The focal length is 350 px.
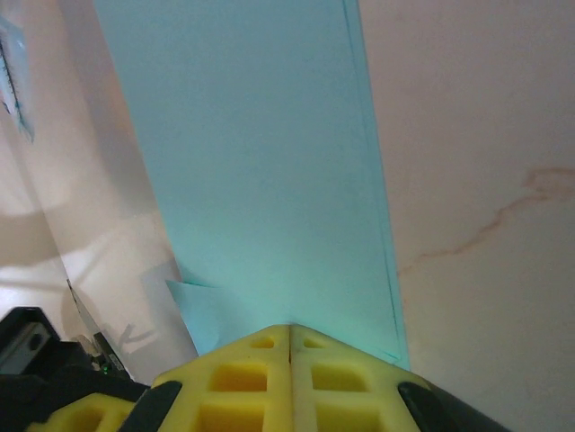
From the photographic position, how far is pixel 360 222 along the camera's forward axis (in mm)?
64

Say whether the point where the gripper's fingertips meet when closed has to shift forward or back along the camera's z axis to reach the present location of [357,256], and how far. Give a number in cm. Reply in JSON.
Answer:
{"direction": "back", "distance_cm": 2.7}

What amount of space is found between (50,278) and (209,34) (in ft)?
2.38

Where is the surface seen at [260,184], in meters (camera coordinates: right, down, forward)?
(-0.006, -0.007, 0.084)

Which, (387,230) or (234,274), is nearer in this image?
(387,230)

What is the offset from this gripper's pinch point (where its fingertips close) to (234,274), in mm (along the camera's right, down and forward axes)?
(-17, -16, 14)

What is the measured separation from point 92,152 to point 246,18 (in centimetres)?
17.1

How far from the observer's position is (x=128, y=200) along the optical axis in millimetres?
176

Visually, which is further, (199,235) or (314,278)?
(199,235)

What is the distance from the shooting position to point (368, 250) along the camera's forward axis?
6.5 cm

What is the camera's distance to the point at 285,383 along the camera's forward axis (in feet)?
0.21

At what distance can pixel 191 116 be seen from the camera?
0.321 feet

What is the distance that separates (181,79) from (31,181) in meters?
0.65

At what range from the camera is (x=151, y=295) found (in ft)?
0.68

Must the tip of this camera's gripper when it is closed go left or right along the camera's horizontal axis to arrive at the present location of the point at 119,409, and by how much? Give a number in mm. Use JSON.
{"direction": "left", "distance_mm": 54}

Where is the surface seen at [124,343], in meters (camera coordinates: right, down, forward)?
(-0.165, 0.130, 0.357)

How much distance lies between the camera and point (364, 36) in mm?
52

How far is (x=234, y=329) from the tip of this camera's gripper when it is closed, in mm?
35

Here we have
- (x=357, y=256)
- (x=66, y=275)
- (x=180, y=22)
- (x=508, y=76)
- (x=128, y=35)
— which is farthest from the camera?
(x=66, y=275)

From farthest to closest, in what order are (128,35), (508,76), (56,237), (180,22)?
(56,237)
(128,35)
(180,22)
(508,76)

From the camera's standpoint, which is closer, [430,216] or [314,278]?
[430,216]

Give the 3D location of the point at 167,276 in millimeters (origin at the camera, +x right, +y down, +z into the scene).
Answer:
(-56, 29, 167)

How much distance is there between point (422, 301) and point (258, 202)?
0.144 feet

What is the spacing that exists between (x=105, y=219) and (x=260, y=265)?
180 mm

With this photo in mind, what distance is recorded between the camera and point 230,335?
128 millimetres

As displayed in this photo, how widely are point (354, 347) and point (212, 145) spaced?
6.1 cm

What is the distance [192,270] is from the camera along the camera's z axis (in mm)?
135
